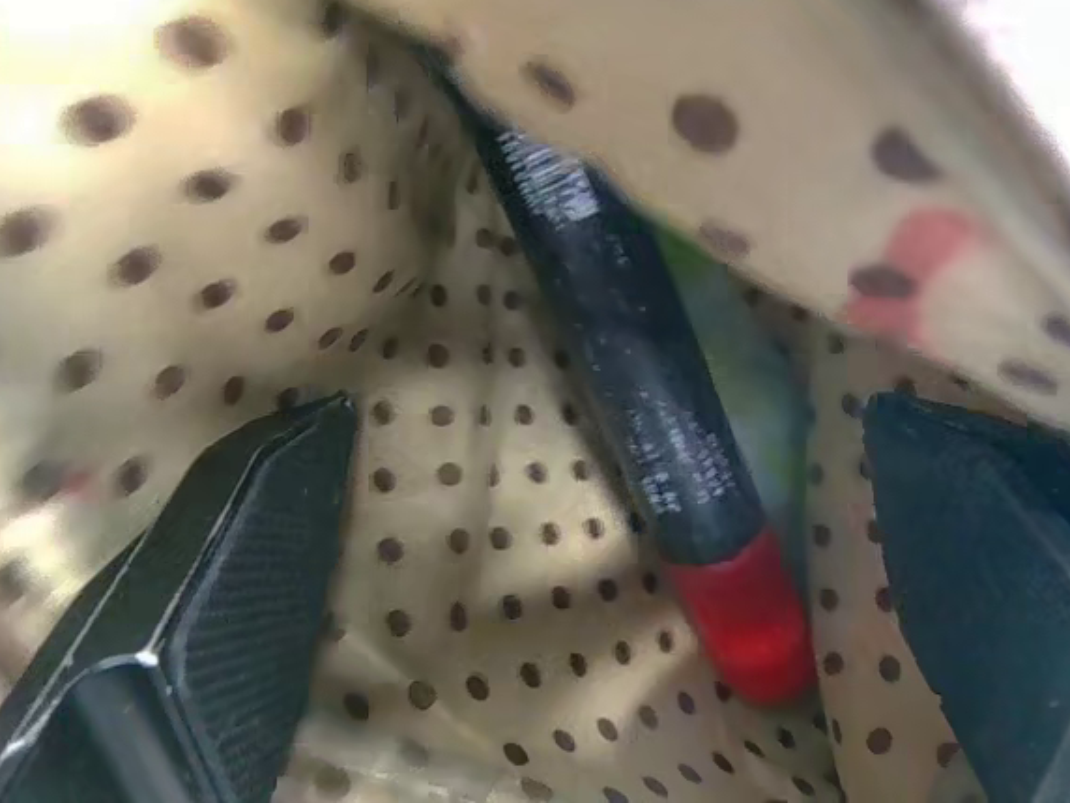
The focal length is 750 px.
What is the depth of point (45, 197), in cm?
6.3
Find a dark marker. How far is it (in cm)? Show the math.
Pixel: (607, 354)
Edges: (587, 400), (699, 349)
Apparent size = √((699 - 587)² + (400 - 349)²) = 123 px
Physical size ≈ 1.9 cm
Depth = focal length · physical size / apparent size = 750 · 1.9 / 123 = 11.6 cm
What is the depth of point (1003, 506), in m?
0.067
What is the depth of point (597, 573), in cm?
12.4
